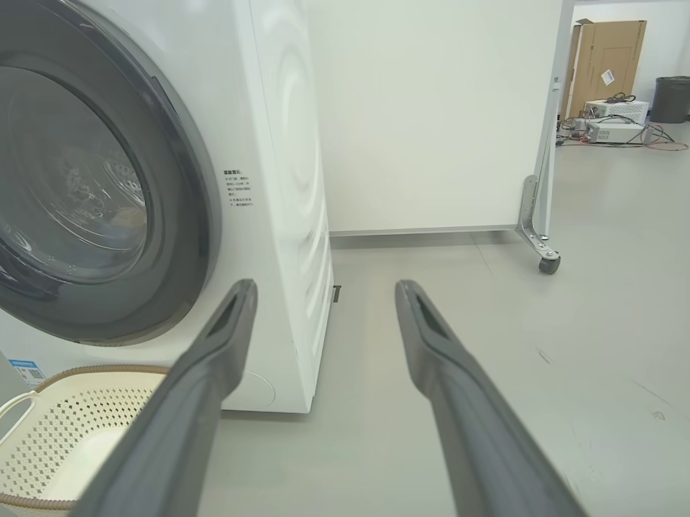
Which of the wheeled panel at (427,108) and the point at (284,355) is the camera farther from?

the wheeled panel at (427,108)

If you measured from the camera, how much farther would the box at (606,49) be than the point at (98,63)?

212.8 cm

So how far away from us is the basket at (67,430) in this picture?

56.7 cm

